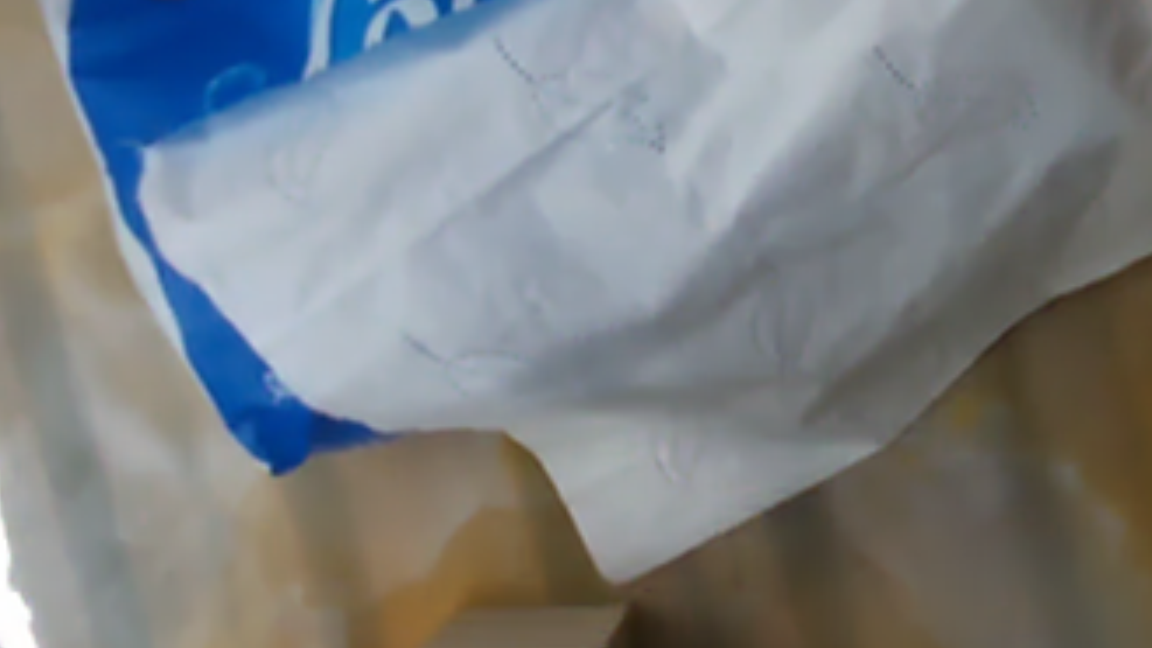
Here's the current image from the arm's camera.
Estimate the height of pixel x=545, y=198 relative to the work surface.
53mm.

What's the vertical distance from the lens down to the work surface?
271mm.

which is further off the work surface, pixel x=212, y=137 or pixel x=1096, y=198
Pixel x=212, y=137.

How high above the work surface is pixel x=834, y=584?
0mm.

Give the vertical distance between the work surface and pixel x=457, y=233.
53mm.

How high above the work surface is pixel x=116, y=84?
45mm.

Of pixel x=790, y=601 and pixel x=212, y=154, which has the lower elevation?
Pixel x=790, y=601.

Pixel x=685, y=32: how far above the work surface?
55mm.

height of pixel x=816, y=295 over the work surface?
38mm.

